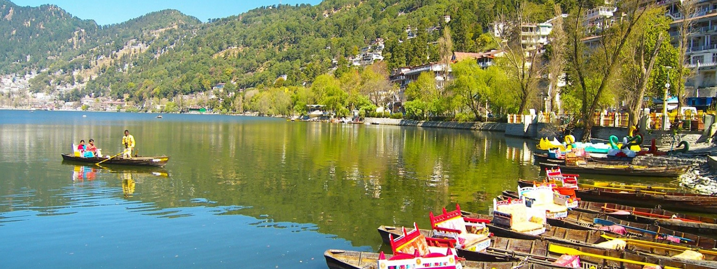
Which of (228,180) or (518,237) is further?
(228,180)

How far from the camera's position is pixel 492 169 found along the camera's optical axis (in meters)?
34.3

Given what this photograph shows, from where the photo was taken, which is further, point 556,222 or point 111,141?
point 111,141

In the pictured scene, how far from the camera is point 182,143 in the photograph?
5197cm

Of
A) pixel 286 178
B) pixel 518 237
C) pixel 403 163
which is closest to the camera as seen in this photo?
pixel 518 237

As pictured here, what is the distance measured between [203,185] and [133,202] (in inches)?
185

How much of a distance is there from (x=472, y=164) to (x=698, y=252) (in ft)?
79.6

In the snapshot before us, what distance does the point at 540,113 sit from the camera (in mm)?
65250

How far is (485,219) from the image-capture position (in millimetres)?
16156

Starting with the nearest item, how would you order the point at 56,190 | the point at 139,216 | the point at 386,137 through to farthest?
the point at 139,216, the point at 56,190, the point at 386,137

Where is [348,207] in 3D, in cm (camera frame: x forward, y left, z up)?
(2122, 39, -288)

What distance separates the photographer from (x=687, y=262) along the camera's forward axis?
39.5ft

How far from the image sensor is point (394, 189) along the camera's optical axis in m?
25.7

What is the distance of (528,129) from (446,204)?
48.0m

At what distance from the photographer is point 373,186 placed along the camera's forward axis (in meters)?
26.7

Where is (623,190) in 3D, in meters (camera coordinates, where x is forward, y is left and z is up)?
(23.08, -11.36, -2.40)

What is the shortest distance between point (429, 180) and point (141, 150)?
2742 centimetres

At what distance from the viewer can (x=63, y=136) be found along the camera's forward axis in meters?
62.0

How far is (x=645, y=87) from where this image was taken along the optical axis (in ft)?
158

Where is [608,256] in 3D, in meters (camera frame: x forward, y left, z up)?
(12.79, -5.96, -2.89)

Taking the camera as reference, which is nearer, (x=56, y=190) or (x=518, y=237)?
(x=518, y=237)

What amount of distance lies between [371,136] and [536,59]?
80.5ft

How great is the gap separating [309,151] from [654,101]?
40.3 metres
